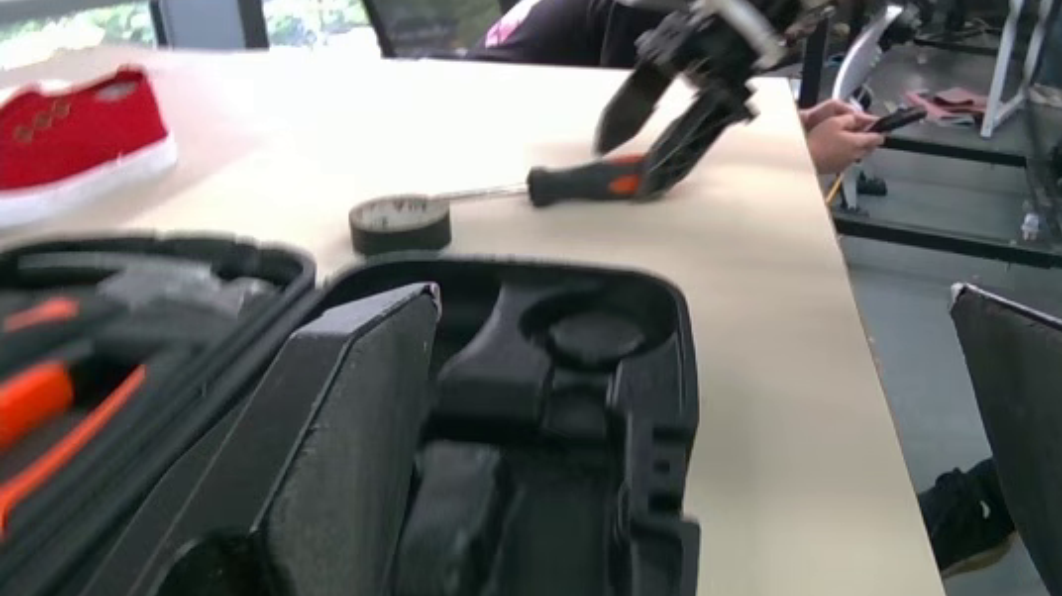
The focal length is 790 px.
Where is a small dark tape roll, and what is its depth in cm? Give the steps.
Location: (389, 224)
Opposite edges: (352, 229), (450, 220)
Size in pixels = √((450 − 352)² + (229 − 220)²) = 98 px
Actual size ≈ 4.6 cm
Depth = focal length × actual size / size in pixels = 790 × 4.6 / 98 = 37.1 cm
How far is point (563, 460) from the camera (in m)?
0.235
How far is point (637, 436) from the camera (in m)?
0.220
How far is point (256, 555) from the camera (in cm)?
5.7
